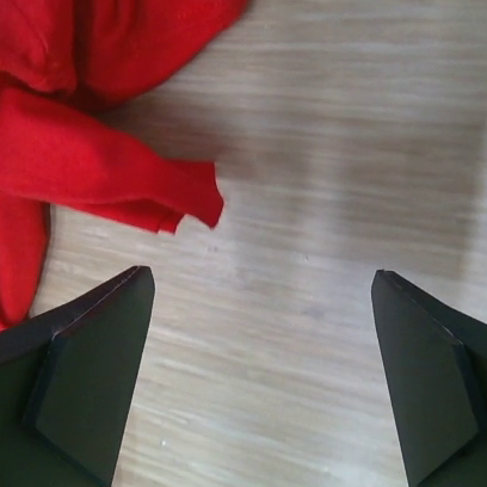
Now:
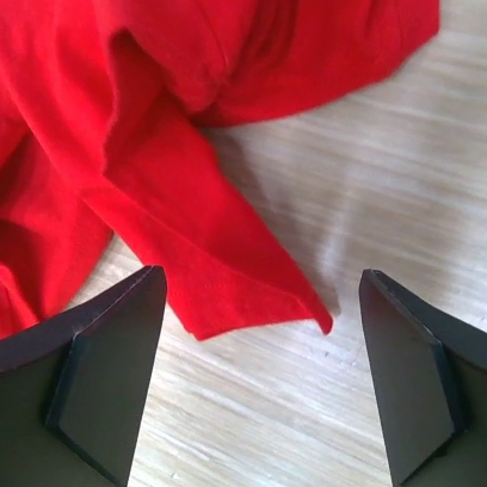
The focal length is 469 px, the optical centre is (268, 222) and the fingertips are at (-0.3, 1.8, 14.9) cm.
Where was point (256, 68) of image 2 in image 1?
[109, 40]
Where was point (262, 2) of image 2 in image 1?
out of view
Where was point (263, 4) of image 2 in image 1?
out of view
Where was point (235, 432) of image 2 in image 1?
[202, 393]
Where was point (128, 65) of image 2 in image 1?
out of view
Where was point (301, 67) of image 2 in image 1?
[154, 29]
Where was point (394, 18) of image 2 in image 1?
out of view
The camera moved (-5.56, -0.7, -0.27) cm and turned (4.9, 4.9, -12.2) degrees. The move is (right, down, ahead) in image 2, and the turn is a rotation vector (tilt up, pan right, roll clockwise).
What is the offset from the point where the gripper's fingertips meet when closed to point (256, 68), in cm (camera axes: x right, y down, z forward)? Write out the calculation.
In image 1: (109, 40)
Lens distortion: small
With the camera's turn undone = (109, 40) rotated by (-4.9, -4.9, 12.2) degrees = (107, 47)
Shift in x = 107 - 256 = -149 px
Pixels from centre = 107 - 268 = -161 px
Depth = (focal length * move right - pixels from centre * move ahead) / shift = (469 * (-5.56) - (-161) * (-0.27)) / (-149) = (-2607.64 - 43.47) / (-149) = -2651.11 / (-149) = 17.8 cm
Right of the camera = (x - centre x) * depth / focal length = (256 - 268) * 17.8 / 469 = -0.5 cm
Down from the camera = (y - centre y) * depth / focal length = (68 - 222) * 17.8 / 469 = -5.8 cm
Offset = (right, down, depth) - fingertips = (-0.5, -5.8, 17.8) - (-0.3, 1.8, 14.9) = (-0.2, -7.6, 2.9) cm
Between the fingers? no
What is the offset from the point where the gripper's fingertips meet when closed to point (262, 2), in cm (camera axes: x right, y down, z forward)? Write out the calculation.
In image 1: out of view, so can't triangulate
Estimated depth ~ 16.3 cm
Right of the camera = (x - centre x) * depth / focal length = (262 - 268) * 16.3 / 469 = -0.2 cm
Down from the camera = (y - centre y) * depth / focal length = (2 - 222) * 16.3 / 469 = -7.6 cm
Offset = (right, down, depth) - fingertips = (-0.2, -7.6, 16.3) - (-0.3, 1.8, 14.9) = (0.1, -9.4, 1.4) cm
Between the fingers? no
